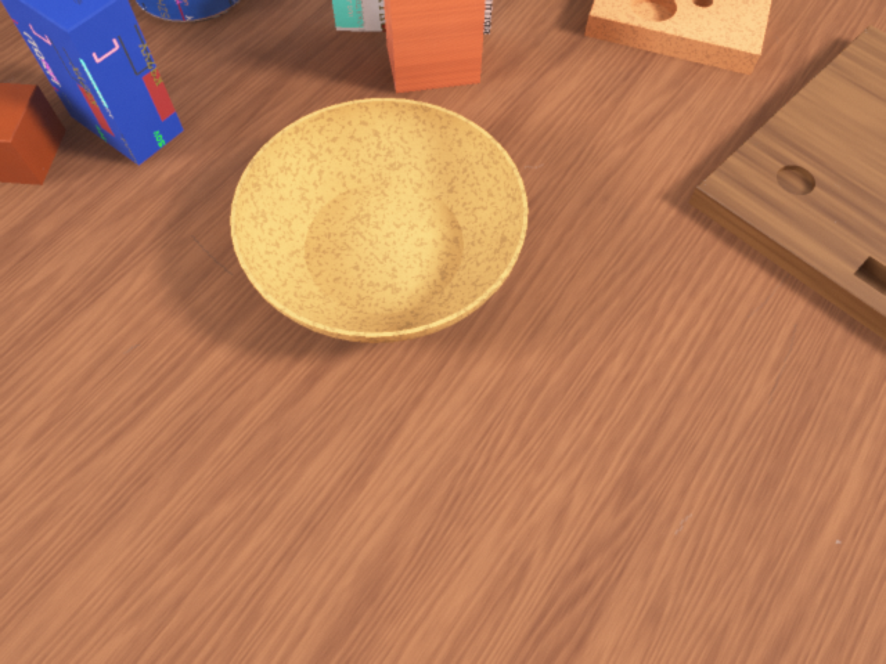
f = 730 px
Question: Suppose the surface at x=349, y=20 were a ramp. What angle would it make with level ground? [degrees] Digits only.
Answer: 90

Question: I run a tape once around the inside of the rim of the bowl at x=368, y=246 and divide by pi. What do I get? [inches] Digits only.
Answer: 4.7

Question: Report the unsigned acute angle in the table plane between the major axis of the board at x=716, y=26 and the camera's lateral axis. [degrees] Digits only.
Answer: 19

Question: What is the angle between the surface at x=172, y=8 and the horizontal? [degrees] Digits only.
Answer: 90

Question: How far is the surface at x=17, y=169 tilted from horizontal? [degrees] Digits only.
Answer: 90

